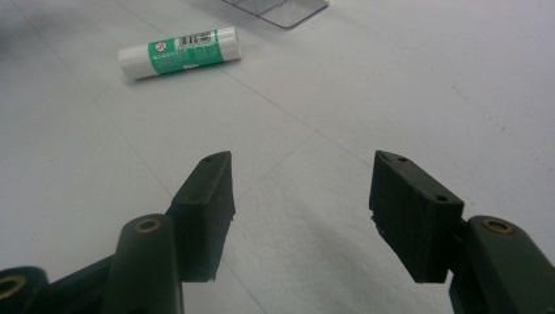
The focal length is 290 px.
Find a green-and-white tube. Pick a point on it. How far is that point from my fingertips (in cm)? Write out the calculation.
Where the fingertips would meet: at (299, 173), depth ≈ 11.2 cm
Green-and-white tube: at (174, 55), depth ≈ 22.4 cm
Ahead = object depth − fingertip depth = 22.4 − 11.2 = 11.2 cm
Right of the fingertips ≈ -9.0 cm
Down from the fingertips ≈ -8.7 cm
Distance = √(ahead² + right² + down²) = √(11.2² + (-9.0)² + (-8.7)²) = 16.8 cm
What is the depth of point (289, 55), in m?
0.235
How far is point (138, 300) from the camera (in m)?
0.048
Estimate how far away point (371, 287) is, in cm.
12.7
